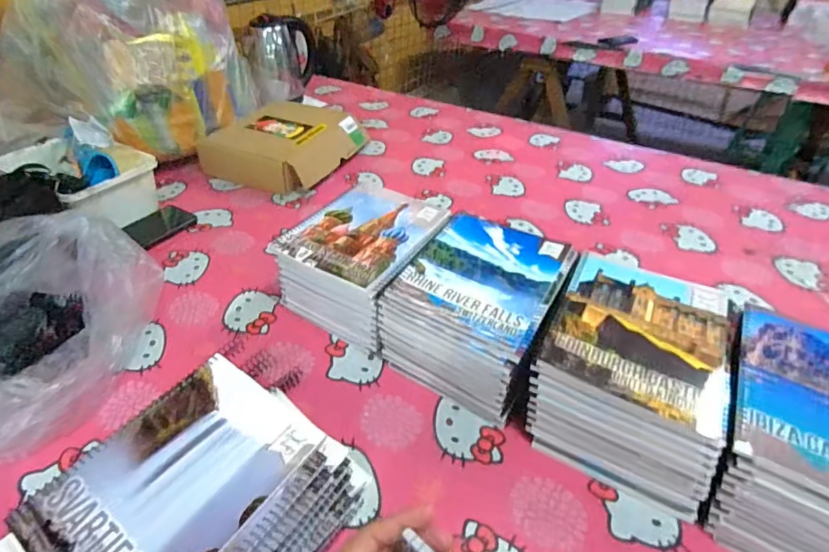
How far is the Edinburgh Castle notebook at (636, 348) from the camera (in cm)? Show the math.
Edge pixels: (553, 318), (729, 397)
Physical size ≈ 19.2 cm
Size in the image = √((729 - 553)² + (397 - 318)²) = 193 px
Focal length ≈ 490 px
Depth = focal length × physical size / size in the image = 490 × 19.2 / 193 = 48.7 cm
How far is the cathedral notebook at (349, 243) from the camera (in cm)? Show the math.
Edge pixels: (271, 252), (449, 215)
Physical size ≈ 23.5 cm
Size in the image = √((449 - 271)² + (252 - 215)²) = 182 px
Depth = focal length × physical size / size in the image = 490 × 23.5 / 182 = 63.3 cm
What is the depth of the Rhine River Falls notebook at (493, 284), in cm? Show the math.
Edge pixels: (422, 249), (542, 320)
Physical size ≈ 16.0 cm
Size in the image = √((542 - 422)² + (320 - 249)²) = 139 px
Depth = focal length × physical size / size in the image = 490 × 16.0 / 139 = 56.4 cm
